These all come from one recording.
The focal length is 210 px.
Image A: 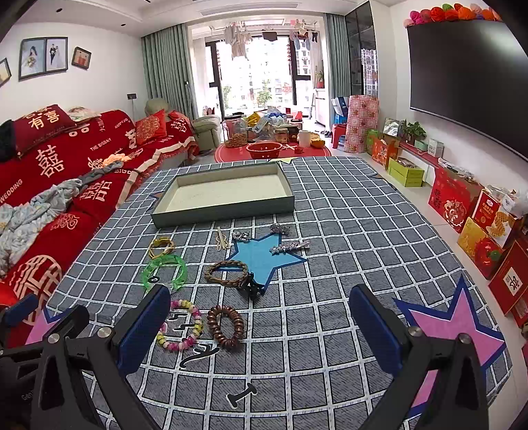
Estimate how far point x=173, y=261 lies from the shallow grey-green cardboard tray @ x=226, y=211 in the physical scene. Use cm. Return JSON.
{"value_cm": 13.9}
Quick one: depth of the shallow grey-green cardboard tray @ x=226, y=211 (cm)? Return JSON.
{"value_cm": 39.8}
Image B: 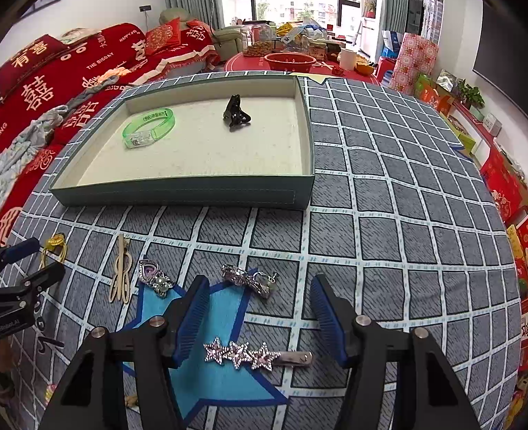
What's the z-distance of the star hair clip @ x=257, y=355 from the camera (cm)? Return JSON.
{"value_cm": 9.9}
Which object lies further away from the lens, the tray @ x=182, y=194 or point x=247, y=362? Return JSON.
{"value": "tray @ x=182, y=194"}
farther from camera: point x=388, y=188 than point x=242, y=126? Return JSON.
{"value": false}
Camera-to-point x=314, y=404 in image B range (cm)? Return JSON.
{"value_cm": 8.2}
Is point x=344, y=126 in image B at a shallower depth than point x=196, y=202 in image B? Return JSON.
{"value": false}
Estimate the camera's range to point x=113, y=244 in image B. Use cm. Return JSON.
{"value_cm": 14.8}
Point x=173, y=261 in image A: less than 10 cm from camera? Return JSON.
{"value": false}
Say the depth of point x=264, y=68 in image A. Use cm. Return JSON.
{"value_cm": 391.1}
